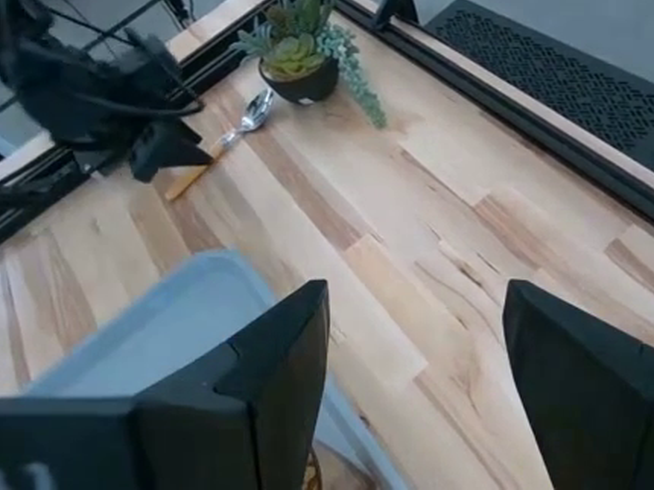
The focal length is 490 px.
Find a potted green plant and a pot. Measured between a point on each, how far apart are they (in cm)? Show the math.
Potted green plant: at (306, 49), depth ≈ 59.4 cm
Pot: at (309, 89), depth ≈ 61.7 cm
Gap in the image plane ≈ 4.2 cm
Depth gap = 61.7 − 59.4 = 2.3 cm
Distance = √(gap in the image plane² + depth gap²) = √(4.2² + 2.3²) = 4.8 cm
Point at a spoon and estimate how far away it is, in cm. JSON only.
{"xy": [259, 108], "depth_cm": 66.1}
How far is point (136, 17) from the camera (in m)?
2.47
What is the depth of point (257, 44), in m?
0.61
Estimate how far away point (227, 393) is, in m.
0.06
